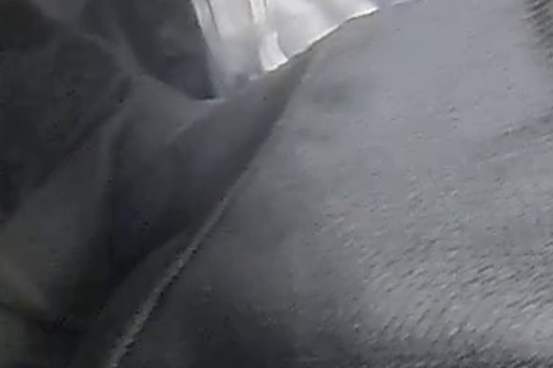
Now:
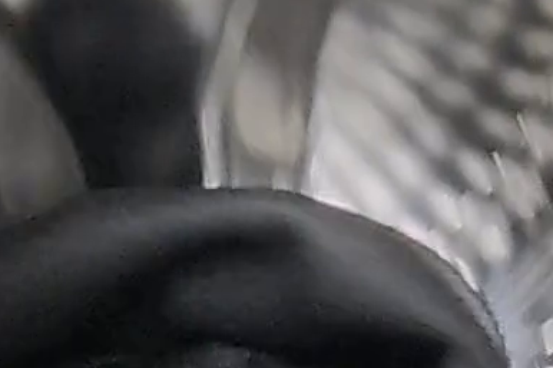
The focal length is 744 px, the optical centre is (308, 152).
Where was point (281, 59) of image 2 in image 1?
out of view
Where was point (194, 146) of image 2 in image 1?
out of view
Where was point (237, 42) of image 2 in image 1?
out of view
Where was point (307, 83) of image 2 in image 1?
out of view
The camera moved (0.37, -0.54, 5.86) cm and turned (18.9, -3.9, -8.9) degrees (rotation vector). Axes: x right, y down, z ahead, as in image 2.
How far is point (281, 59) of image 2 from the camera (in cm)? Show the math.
Same point in image 1: out of view, so can't triangulate
Depth: about 20.0 cm
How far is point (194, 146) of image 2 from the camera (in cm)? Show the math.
Same point in image 1: out of view, so can't triangulate
Depth: about 20.0 cm
